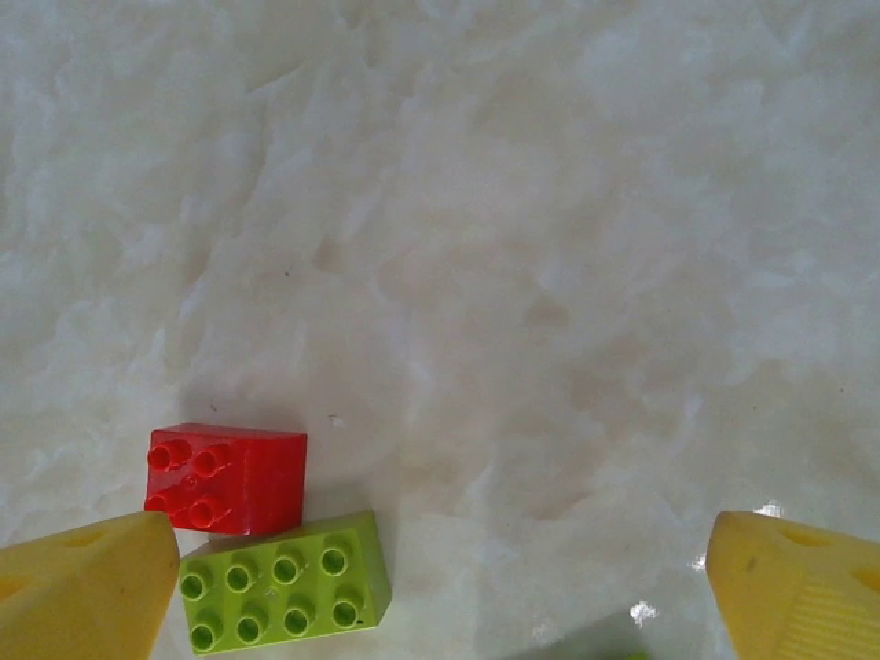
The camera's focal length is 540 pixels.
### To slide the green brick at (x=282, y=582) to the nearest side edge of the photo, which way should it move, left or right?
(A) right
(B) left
(B)

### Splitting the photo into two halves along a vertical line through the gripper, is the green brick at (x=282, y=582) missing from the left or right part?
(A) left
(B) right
(B)

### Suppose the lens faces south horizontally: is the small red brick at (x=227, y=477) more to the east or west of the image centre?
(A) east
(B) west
(A)

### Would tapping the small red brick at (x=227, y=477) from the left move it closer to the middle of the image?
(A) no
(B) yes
(B)

